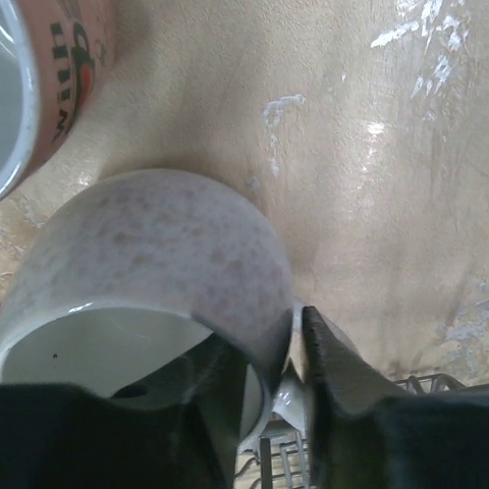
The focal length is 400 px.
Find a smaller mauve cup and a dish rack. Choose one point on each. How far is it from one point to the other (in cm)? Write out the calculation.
Smaller mauve cup: at (157, 260), depth: about 10.5 cm
Dish rack: at (277, 464), depth: about 28.2 cm
Offset across the image: about 15.3 cm
Depth offset = 28.2 - 10.5 = 17.7 cm
Total distance = sqrt(offset across the image^2 + depth offset^2) = sqrt(15.3^2 + 17.7^2) = 23.4 cm
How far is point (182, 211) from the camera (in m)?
0.122
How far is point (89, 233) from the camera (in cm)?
10.8
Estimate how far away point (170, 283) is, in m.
0.101
